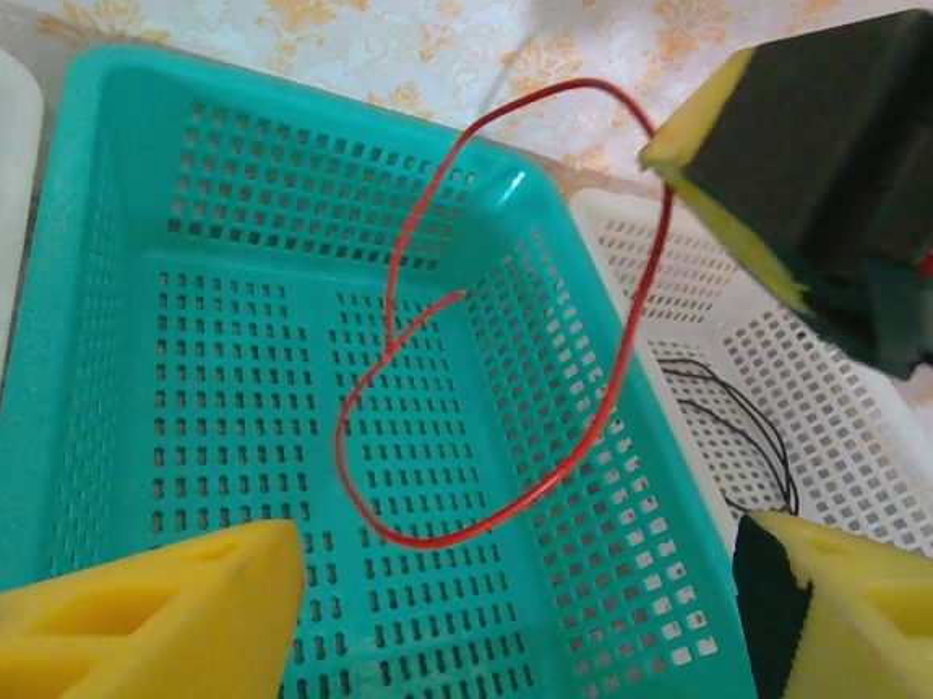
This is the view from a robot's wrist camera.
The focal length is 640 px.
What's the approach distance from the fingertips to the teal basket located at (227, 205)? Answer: Still 26.9 cm.
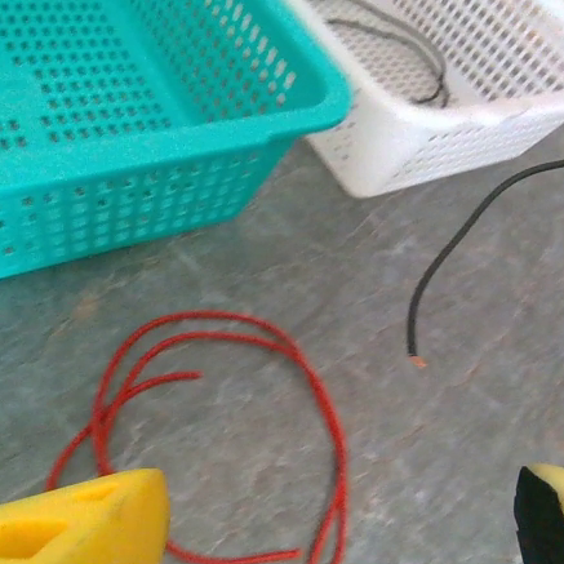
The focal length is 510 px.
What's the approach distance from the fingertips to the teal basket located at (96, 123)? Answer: Still 27.5 cm.
